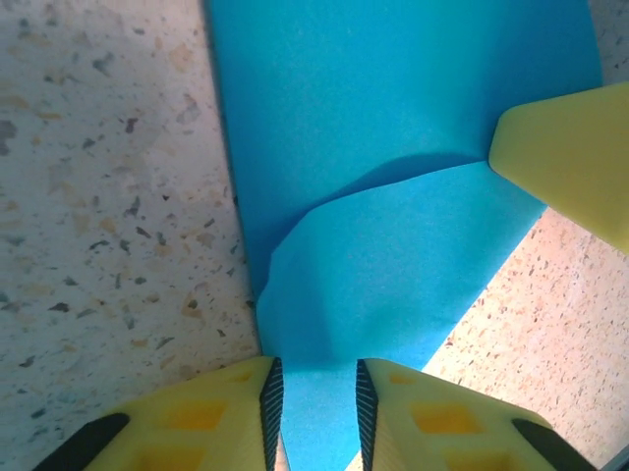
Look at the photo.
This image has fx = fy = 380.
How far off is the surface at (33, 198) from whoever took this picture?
Roughly 0.060 metres.
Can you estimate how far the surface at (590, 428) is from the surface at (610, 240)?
Roughly 0.239 metres.
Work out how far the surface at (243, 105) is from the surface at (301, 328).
Roughly 0.054 metres.
